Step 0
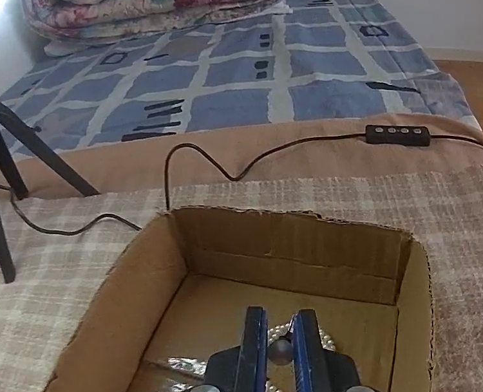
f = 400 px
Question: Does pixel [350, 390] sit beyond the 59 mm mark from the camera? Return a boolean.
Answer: true

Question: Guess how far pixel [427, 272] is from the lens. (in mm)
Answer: 180 mm

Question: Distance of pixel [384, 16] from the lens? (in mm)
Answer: 861 mm

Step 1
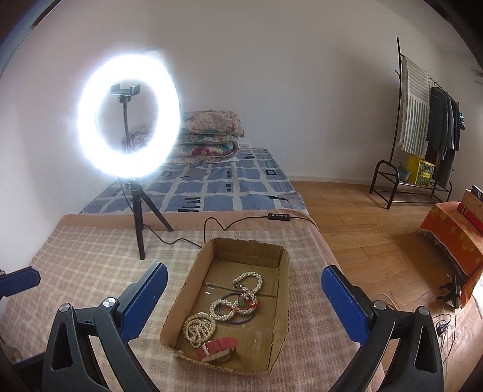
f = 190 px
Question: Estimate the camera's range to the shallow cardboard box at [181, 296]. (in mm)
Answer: 277 mm

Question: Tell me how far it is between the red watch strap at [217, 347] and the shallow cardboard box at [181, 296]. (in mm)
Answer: 112 mm

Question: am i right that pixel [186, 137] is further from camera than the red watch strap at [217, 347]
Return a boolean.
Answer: true

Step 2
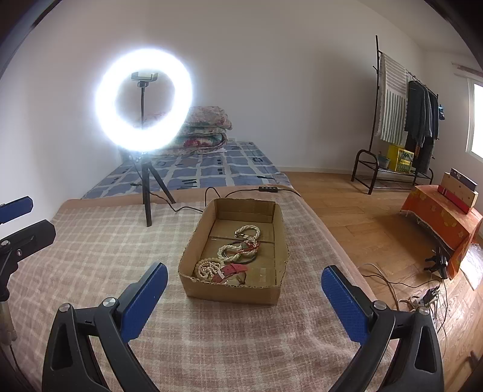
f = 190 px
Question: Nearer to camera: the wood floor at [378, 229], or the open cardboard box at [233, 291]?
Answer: the open cardboard box

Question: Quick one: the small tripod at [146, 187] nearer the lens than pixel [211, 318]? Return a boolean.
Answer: false

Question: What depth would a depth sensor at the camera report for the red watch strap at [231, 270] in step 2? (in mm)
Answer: 276 mm

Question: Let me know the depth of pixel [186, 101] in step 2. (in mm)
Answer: 374 mm

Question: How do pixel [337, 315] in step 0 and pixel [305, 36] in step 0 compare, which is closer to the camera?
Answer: pixel [337, 315] in step 0

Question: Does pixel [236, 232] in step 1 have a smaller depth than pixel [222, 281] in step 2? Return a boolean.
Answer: false

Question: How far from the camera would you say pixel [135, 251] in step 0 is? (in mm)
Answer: 239 mm

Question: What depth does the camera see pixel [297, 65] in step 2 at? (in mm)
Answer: 1306 mm

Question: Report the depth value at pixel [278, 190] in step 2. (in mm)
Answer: 687 mm

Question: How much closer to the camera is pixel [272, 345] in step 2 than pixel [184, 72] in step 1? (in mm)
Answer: 973 mm

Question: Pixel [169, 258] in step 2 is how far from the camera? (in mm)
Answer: 373 mm

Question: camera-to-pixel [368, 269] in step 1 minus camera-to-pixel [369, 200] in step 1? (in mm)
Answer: -657 mm

